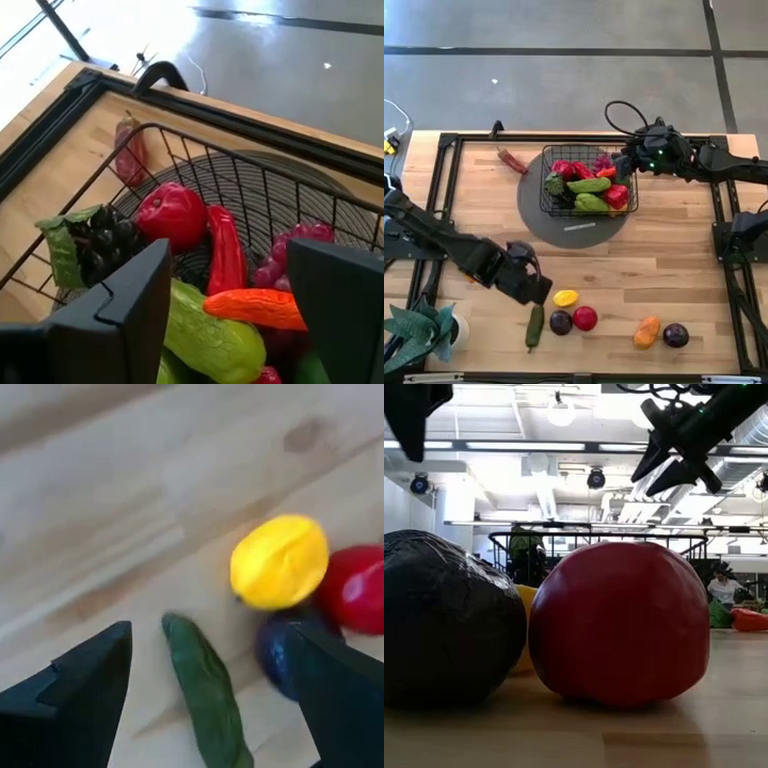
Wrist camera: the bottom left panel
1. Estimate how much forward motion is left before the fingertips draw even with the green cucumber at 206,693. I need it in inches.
3.4
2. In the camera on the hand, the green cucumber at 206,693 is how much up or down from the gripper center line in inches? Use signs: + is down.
3.5
